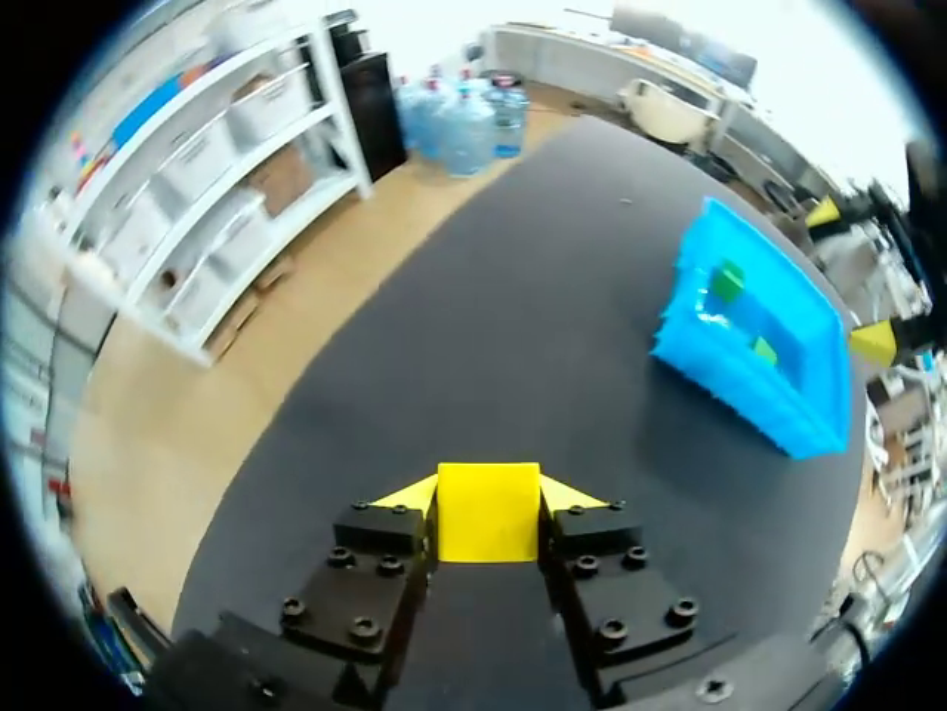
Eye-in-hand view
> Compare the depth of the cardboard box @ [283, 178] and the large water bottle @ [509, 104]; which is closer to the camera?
cardboard box
